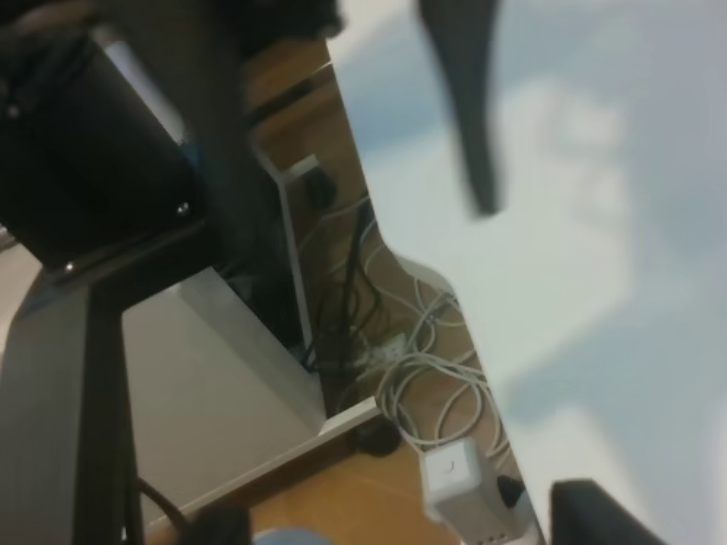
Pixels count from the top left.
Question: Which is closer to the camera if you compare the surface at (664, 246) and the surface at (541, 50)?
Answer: the surface at (664, 246)

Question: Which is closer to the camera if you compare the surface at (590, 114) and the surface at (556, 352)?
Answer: the surface at (556, 352)

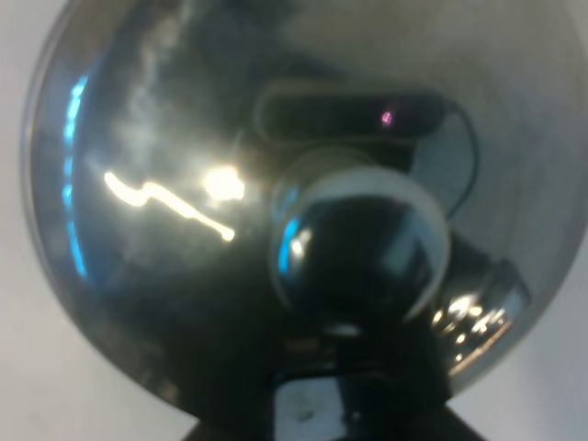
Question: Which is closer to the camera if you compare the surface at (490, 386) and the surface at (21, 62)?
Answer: the surface at (21, 62)

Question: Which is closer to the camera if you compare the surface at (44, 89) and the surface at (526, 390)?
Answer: the surface at (44, 89)

